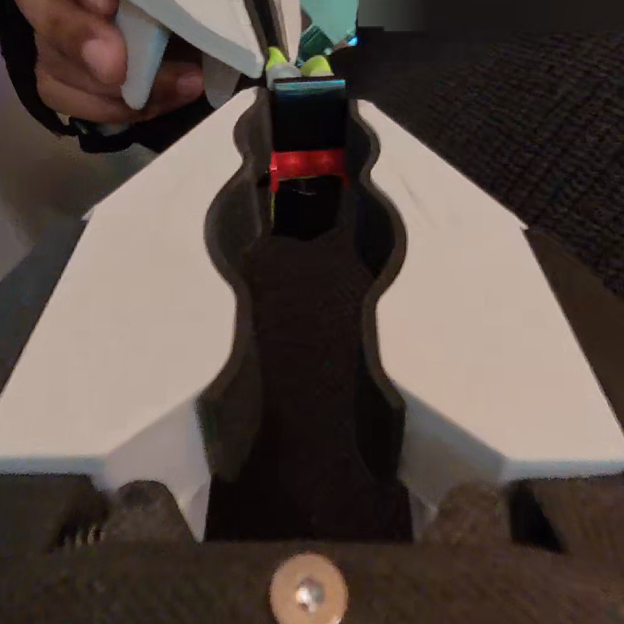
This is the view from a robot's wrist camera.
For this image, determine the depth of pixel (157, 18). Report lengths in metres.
I'd estimate 0.147 m.
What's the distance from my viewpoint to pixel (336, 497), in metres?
0.211 m from the camera.
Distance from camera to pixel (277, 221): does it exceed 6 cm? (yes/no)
Yes.
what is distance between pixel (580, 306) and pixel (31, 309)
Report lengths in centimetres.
The distance is about 6.9 cm.
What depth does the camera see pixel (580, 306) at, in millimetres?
I'd say 83 mm.
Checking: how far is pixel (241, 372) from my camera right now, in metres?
The depth is 0.077 m.
